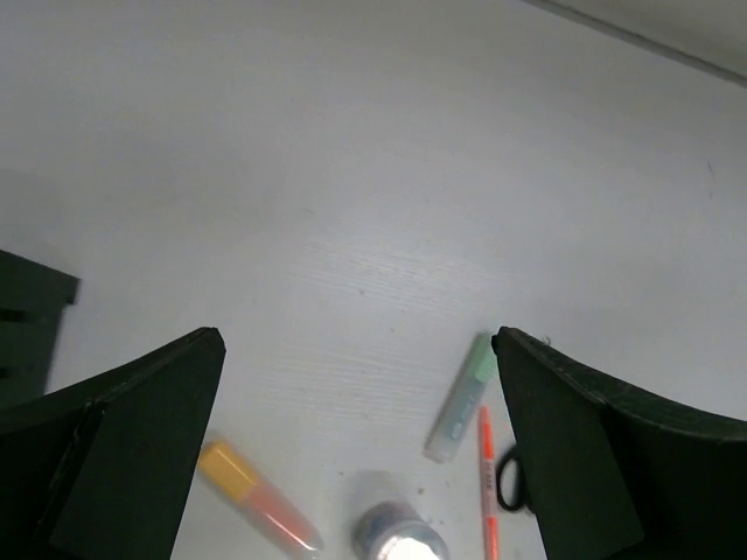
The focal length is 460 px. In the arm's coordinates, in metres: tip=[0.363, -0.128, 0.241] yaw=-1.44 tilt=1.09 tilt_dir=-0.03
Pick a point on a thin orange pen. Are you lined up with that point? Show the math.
Thin orange pen: pixel (486, 432)
Going straight down, the gripper lands at: (291, 355)
Error right in the picture ≈ 0.169 m
Error up in the picture ≈ -0.068 m
Picture right, in the arm's axes = (cos(yaw), sin(yaw)) = (cos(-1.44), sin(-1.44)) = (0.130, -0.991)
Picture up, in the arm's axes = (-sin(yaw), cos(yaw)) = (0.991, 0.130)
Move = error right × picture right + error up × picture up = 0.169 × (0.130, -0.991) + (-0.068) × (0.991, 0.130) = (-0.045, -0.176) m
Target = tip + move = (0.363, -0.128) + (-0.045, -0.176) = (0.318, -0.304) m
Distance to move = √((-0.045)² + (-0.176)²) = 0.182 m
Lined up (within 0.02 m)? 0.182 ≥ 0.02, so no
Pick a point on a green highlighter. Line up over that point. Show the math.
Green highlighter: pixel (481, 366)
Going straight down, the gripper lands at: (291, 355)
Error right in the picture ≈ 0.160 m
Error up in the picture ≈ -0.011 m
Picture right, in the arm's axes = (cos(yaw), sin(yaw)) = (cos(-1.44), sin(-1.44)) = (0.130, -0.991)
Picture up, in the arm's axes = (-sin(yaw), cos(yaw)) = (0.991, 0.130)
Move = error right × picture right + error up × picture up = 0.160 × (0.130, -0.991) + (-0.011) × (0.991, 0.130) = (0.010, -0.160) m
Target = tip + move = (0.363, -0.128) + (0.010, -0.160) = (0.373, -0.288) m
Distance to move = √(0.010² + (-0.160)²) = 0.160 m
Lined up already (within 0.02 m)? 0.160 ≥ 0.02, so no
